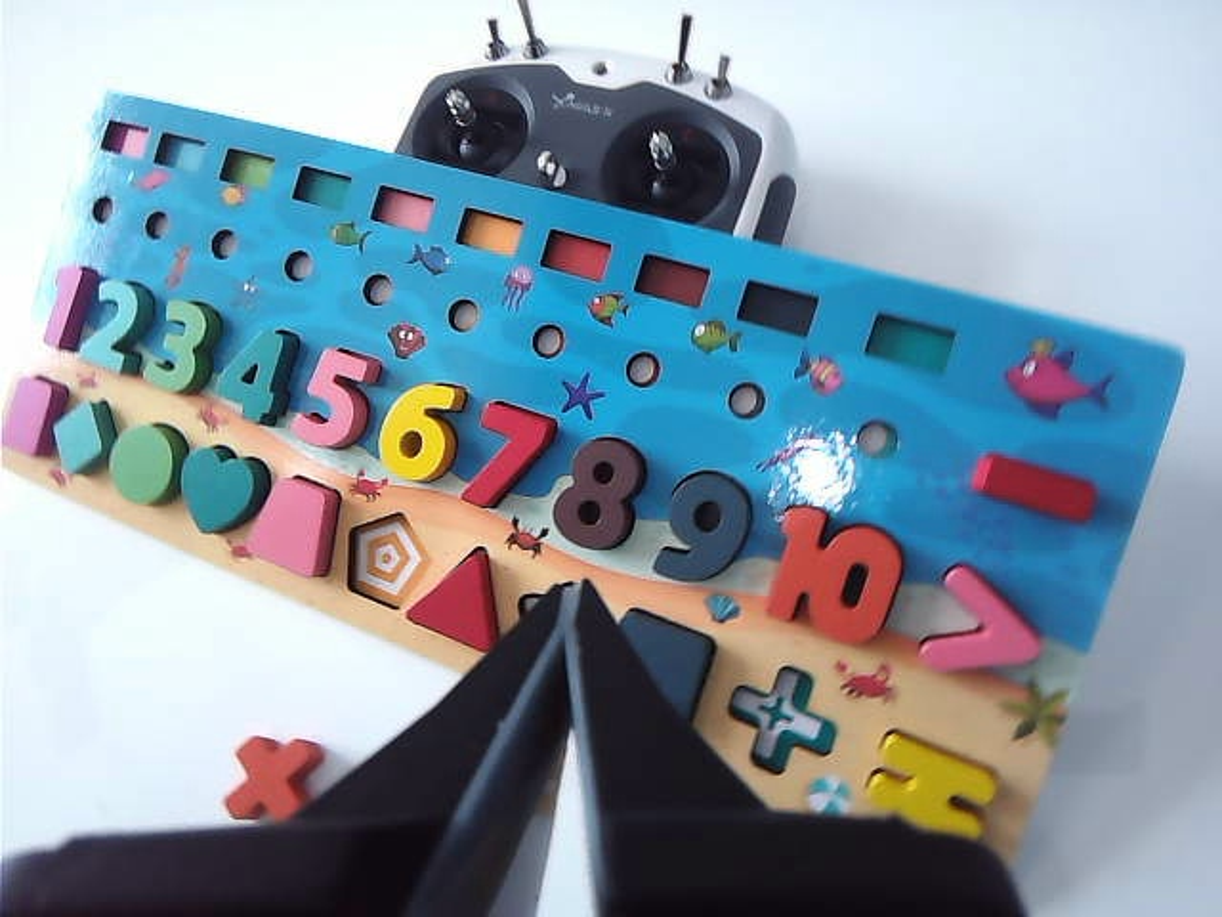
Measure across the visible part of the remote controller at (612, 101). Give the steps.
Real size ≈ 14.1 cm
Opposite edges: (470, 67), (793, 144)
Size in the image = √((793 − 470)² + (144 − 67)²) = 332 px
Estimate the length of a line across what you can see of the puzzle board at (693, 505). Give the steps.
Real size ≈ 42.1 cm
Opposite edges: (49, 344), (1103, 608)
Size in the image = √((1103 − 49)² + (608 − 344)²) = 1087 px
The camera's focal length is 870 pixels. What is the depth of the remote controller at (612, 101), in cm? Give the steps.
Distance = focal length × real size ÷ size in the image = 870 × 14.1 ÷ 332 = 36.9 cm
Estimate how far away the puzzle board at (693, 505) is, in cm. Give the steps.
Distance = focal length × real size ÷ size in the image = 870 × 42.1 ÷ 1087 = 33.7 cm
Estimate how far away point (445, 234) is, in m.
0.332
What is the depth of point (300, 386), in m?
0.346
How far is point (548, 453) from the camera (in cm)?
31.4
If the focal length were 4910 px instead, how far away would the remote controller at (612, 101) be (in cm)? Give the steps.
Distance = focal length × real size ÷ size in the image = 4910 × 14.1 ÷ 332 = 208.5 cm
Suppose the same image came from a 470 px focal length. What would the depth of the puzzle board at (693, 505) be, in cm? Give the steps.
Distance = focal length × real size ÷ size in the image = 470 × 42.1 ÷ 1087 = 18.2 cm
